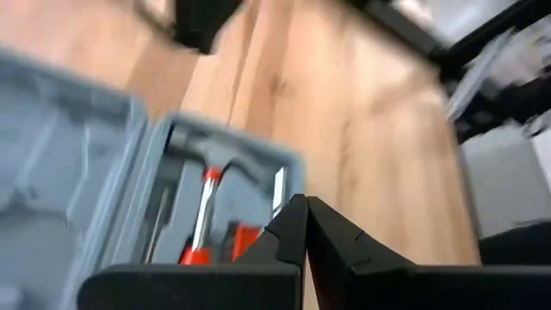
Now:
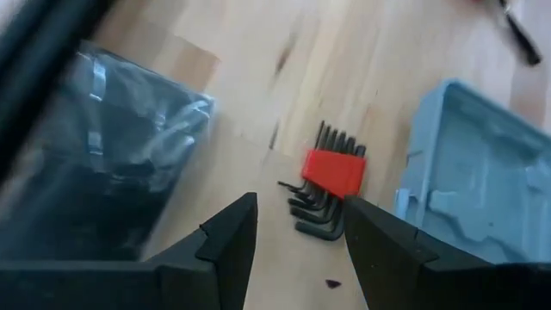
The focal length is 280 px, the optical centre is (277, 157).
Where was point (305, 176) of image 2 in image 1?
out of view
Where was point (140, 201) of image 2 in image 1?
out of view
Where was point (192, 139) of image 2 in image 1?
out of view
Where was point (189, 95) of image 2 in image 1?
out of view
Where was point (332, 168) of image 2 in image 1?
out of view
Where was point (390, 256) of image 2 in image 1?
on the gripper
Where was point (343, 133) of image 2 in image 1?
out of view
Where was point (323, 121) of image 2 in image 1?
out of view
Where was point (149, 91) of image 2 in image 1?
out of view
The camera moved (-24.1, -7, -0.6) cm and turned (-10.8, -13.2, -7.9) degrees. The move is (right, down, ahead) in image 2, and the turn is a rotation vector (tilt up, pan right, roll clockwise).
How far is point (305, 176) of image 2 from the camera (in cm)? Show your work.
Match in image 1: out of view, so can't triangulate
Depth by eye ≈ 15.2 cm
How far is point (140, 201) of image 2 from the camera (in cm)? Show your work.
Match in image 1: out of view, so can't triangulate
Depth by eye ≈ 12.0 cm
